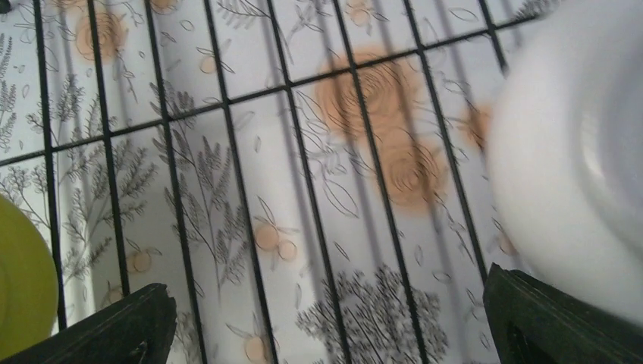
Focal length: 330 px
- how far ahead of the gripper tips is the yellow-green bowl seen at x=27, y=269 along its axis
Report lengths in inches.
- 0.3 inches.
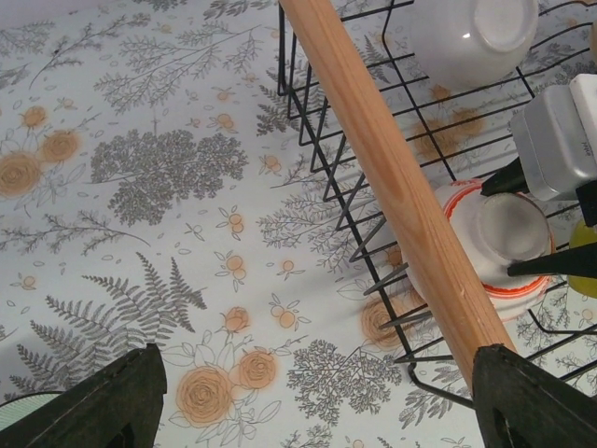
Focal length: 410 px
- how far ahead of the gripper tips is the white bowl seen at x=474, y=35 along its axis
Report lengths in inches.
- 11.1 inches.
